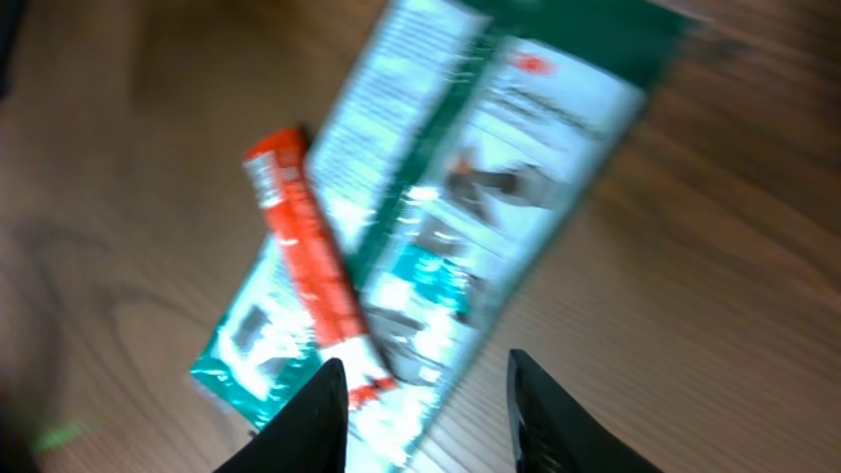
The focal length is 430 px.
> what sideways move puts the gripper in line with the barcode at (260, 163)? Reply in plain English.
Compared with the fingertips, the barcode at (260, 163) sits off to the side by 90 millimetres to the left.
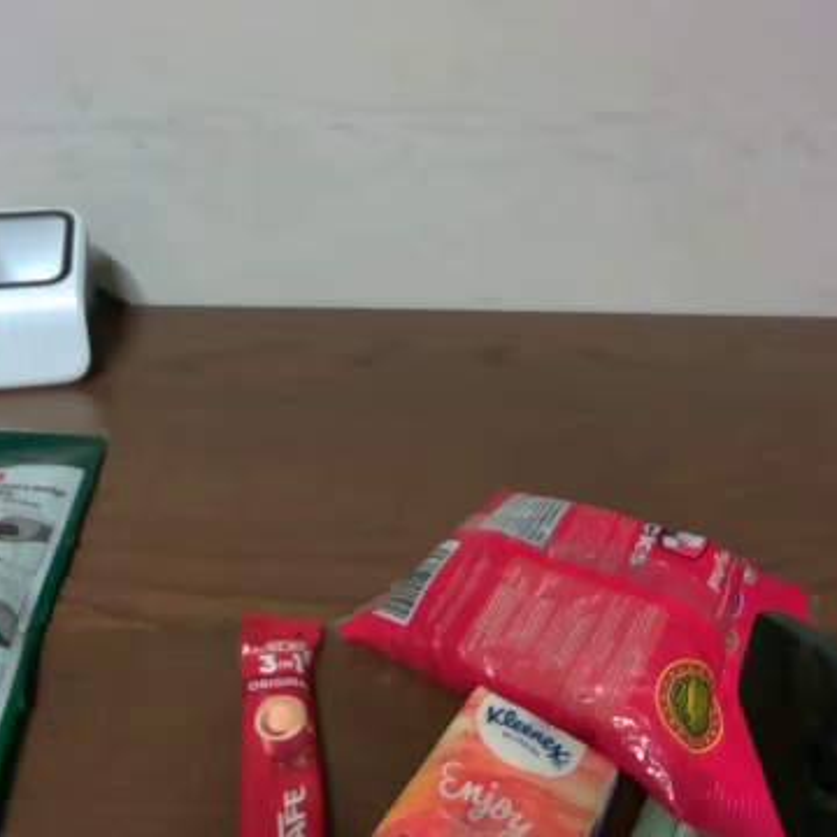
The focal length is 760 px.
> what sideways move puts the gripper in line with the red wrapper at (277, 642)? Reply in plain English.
Compared with the fingertips, the red wrapper at (277, 642) sits off to the side by 28 millimetres to the left.
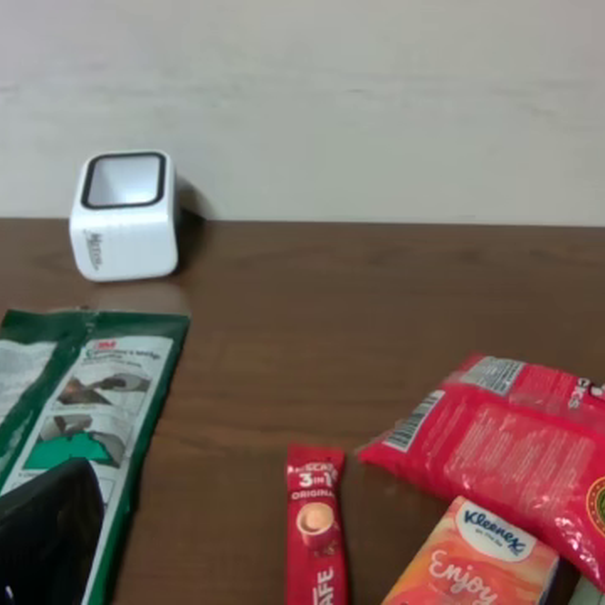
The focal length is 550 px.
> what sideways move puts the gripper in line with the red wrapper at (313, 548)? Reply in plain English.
Compared with the fingertips, the red wrapper at (313, 548) sits off to the side by 24 millimetres to the left.
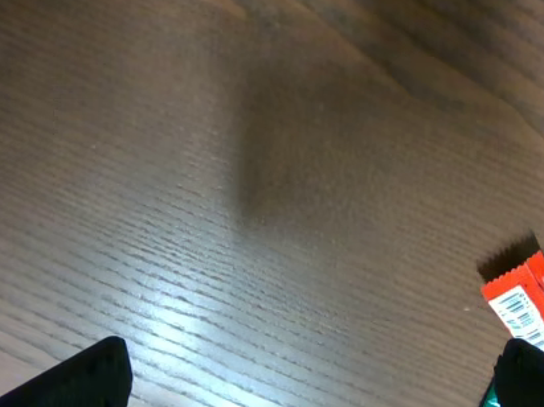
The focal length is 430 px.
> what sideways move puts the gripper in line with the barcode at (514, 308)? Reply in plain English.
Compared with the fingertips, the barcode at (514, 308) sits off to the side by 92 millimetres to the right.
